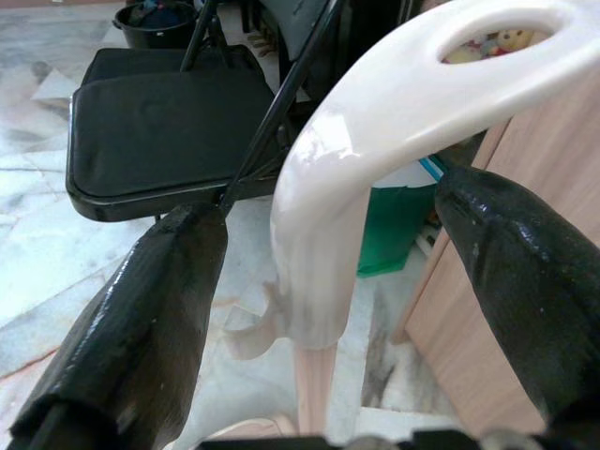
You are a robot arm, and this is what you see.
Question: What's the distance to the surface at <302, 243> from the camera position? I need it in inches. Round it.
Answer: It's roughly 4 inches from the lens.

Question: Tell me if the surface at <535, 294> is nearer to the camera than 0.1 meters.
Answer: Yes.

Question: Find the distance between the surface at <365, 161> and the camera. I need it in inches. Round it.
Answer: 3 inches from the camera.

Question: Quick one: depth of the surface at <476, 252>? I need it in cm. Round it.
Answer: Maybe 8 centimeters.

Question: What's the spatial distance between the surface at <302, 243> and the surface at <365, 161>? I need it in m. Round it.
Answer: About 0.03 meters.

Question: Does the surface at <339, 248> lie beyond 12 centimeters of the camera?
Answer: No.

